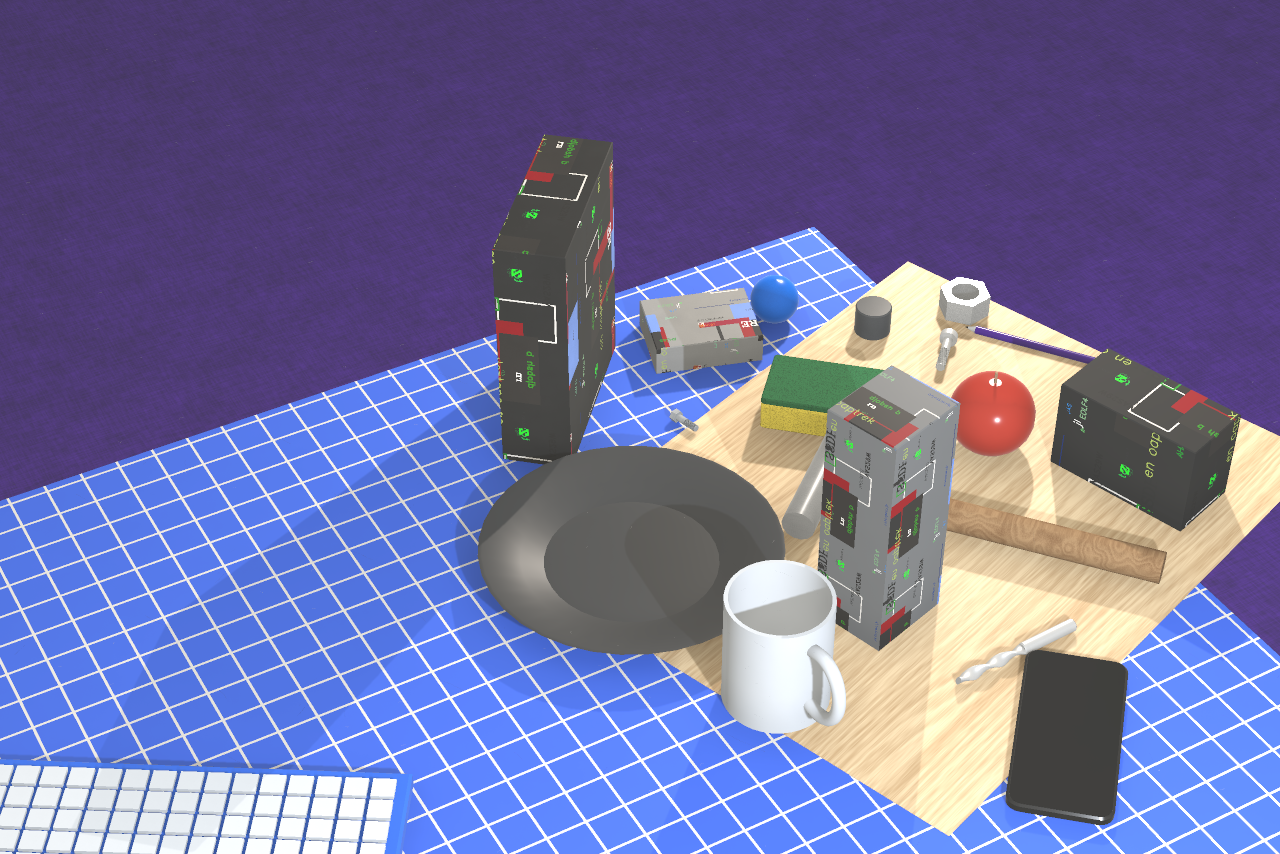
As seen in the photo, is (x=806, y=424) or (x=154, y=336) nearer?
(x=806, y=424)

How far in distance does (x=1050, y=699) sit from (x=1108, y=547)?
0.15 m

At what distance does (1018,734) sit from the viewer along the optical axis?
5.367ft

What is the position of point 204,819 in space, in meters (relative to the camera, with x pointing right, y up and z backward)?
(-0.293, -0.264, -1.568)

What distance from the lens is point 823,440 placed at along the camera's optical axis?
1863 mm

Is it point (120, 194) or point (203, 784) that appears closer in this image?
point (203, 784)

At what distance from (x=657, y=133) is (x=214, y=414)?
0.93 metres

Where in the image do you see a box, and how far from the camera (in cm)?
(1144, 438), 178.7 cm

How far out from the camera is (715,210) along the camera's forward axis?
3.56 meters

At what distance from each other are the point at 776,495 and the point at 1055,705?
30.1 cm

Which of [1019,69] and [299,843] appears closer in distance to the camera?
[299,843]

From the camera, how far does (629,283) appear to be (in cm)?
341.7

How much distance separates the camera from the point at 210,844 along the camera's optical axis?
1.55 meters

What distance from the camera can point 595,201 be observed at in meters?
1.82

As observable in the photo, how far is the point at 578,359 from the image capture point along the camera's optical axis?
6.030 ft

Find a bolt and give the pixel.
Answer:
(946, 342)

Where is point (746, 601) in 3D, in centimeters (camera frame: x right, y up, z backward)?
(7.6, -12.4, -166.0)

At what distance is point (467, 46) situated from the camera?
155.07 inches

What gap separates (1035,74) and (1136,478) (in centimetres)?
215.9
